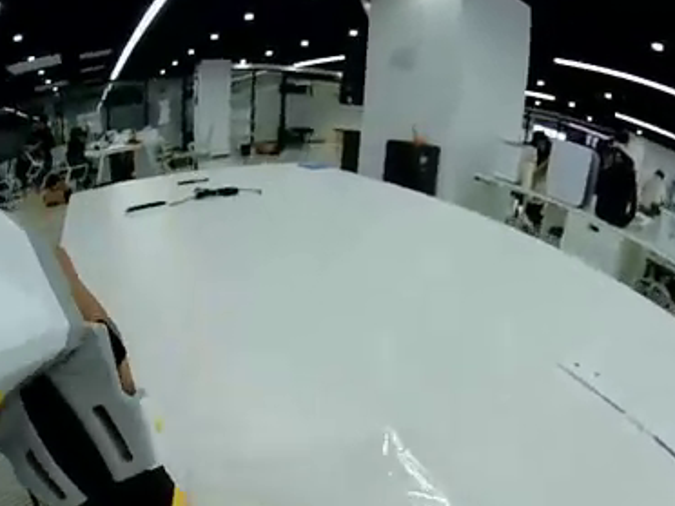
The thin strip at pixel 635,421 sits 13 in from the camera.
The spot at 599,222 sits 72 in from the camera.
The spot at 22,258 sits 4 in from the camera.
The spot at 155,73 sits 206 in from the camera.
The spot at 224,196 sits 45 in from the camera.
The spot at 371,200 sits 48 in from the camera.
